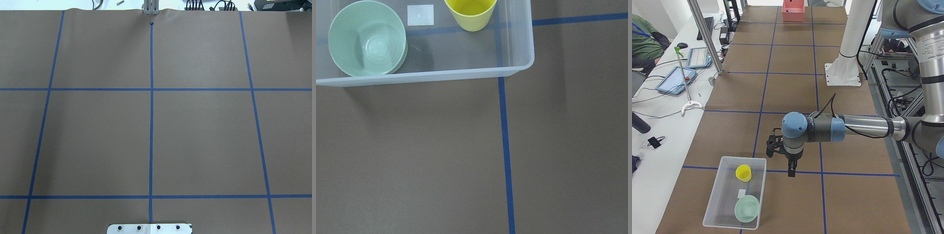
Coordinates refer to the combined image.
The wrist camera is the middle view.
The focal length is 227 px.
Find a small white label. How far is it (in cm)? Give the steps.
Position in the image: (420, 14)
Edges: (407, 15), (433, 15)
Size in pixels = 433 - 407 = 26 px
Real size ~ 4.5 cm
Distance from the camera = focal length * real size / size in pixels = 227 * 4.5 / 26 = 39.3 cm
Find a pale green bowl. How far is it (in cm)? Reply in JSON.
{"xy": [367, 39], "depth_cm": 38.1}
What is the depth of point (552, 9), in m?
0.374
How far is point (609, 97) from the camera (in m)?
0.372
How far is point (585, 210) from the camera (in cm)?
37.5
